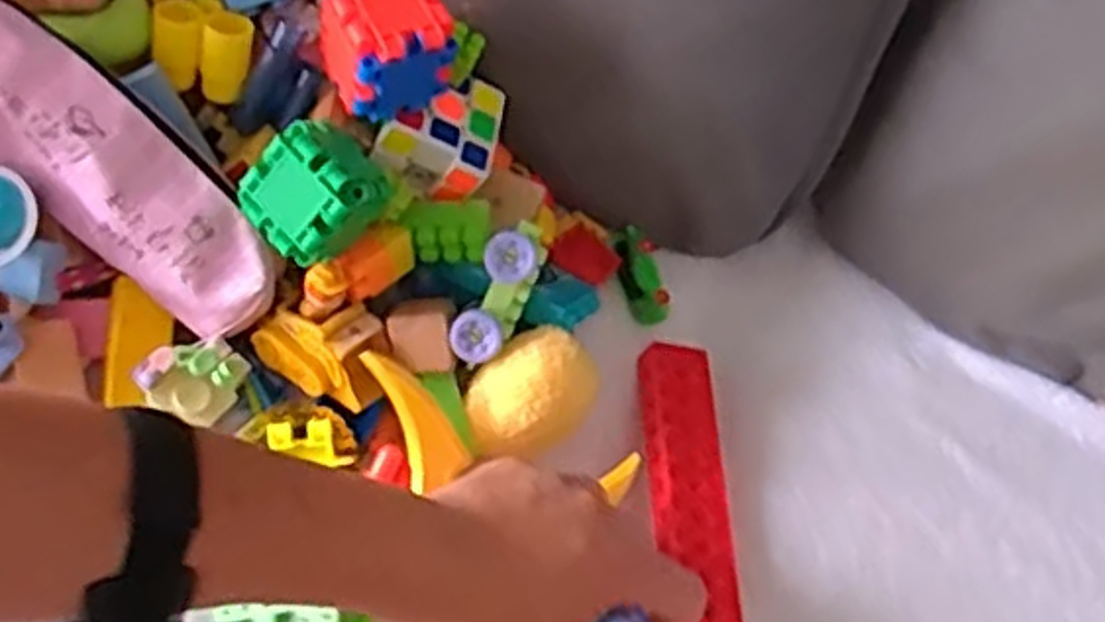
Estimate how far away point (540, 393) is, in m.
0.542
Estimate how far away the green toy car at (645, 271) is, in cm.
62.2
